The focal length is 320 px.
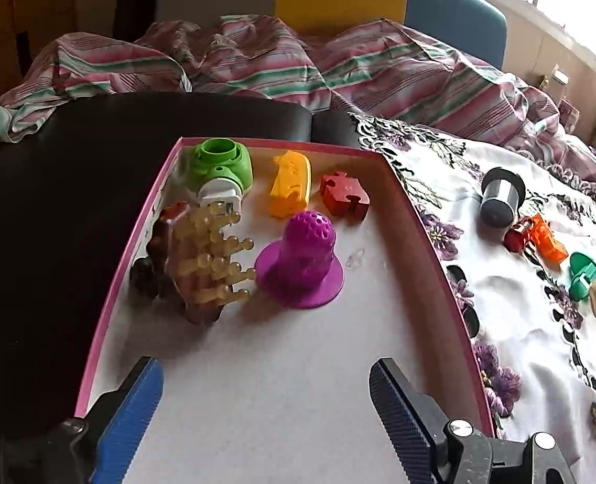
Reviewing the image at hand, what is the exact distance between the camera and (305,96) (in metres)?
0.590

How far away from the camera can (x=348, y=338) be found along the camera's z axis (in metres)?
0.179

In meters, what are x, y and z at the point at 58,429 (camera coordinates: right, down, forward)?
(-0.062, 0.048, 0.056)

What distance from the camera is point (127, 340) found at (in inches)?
6.06

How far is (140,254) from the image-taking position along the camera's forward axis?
18.1 centimetres

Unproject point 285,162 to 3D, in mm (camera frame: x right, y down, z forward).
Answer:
(-9, -64, 254)

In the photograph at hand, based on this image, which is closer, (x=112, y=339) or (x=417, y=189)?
(x=112, y=339)

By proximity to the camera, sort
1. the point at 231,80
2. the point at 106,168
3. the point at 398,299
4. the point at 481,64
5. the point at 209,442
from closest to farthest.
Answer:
the point at 209,442, the point at 398,299, the point at 106,168, the point at 231,80, the point at 481,64

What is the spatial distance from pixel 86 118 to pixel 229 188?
0.328 metres

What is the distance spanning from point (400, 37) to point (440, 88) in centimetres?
19.2

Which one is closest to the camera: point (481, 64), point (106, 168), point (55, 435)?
point (55, 435)

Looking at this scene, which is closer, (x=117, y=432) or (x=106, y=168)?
(x=117, y=432)

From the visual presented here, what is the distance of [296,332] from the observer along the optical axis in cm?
17.6

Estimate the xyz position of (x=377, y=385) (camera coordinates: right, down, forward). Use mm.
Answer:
(29, 50, 103)

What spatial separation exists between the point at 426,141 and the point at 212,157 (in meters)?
0.332

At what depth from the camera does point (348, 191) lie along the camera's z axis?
0.843 feet

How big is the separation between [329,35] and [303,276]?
870 mm

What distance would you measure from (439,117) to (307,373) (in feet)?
2.000

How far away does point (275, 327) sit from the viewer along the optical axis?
0.580 ft

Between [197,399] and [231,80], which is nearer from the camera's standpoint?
[197,399]

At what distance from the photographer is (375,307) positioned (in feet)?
0.647

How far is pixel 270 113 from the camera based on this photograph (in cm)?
41.3

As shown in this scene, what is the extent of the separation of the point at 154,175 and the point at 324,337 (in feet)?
0.717
